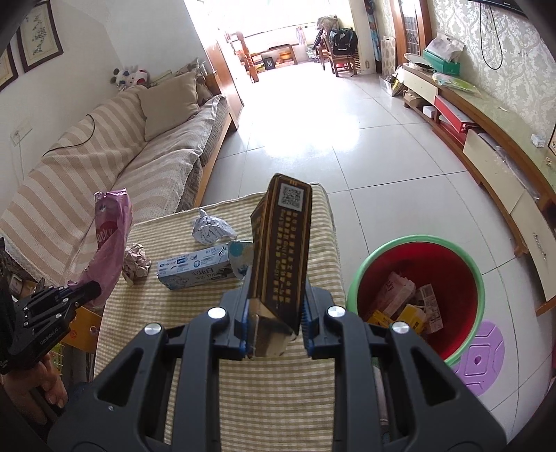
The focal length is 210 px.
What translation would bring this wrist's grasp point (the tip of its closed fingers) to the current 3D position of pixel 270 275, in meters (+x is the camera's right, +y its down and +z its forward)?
(-0.004, -0.013, -0.046)

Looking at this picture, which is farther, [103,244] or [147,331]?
[103,244]

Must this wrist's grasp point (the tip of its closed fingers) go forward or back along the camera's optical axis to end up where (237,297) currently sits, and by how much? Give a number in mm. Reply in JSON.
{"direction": "back", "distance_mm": 40}

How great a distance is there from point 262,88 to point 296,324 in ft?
10.560

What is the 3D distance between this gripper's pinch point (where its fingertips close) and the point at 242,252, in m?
0.200

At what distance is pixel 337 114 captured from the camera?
1564 millimetres

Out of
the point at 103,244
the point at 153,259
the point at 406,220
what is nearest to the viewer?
the point at 103,244

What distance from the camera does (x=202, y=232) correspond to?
380 millimetres

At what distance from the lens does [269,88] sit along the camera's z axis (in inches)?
101.48

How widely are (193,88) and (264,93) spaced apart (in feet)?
4.649

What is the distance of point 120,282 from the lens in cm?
41.1

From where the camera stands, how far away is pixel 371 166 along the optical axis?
107.8cm

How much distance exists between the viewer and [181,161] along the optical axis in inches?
34.80

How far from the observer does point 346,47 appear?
77.09 inches

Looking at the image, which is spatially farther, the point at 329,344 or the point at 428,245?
the point at 428,245

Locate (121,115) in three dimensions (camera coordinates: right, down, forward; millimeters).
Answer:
(-1064, -700, 1053)

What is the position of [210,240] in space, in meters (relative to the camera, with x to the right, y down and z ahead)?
(-0.125, 0.042, 0.392)

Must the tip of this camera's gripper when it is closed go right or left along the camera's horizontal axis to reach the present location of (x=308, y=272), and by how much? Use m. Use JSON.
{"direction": "right", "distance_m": 0.048}

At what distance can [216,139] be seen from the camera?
1244mm

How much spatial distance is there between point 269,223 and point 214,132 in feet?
4.327

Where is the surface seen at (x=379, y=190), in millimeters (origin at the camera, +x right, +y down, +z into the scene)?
(507, -138, 960)

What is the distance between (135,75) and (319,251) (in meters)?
2.110

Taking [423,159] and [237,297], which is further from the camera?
[423,159]

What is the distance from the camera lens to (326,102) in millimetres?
1783

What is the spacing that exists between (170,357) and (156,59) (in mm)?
2196

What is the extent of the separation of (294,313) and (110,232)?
0.744 ft

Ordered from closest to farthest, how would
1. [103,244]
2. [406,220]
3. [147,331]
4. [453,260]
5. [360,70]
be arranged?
1. [147,331]
2. [103,244]
3. [453,260]
4. [406,220]
5. [360,70]
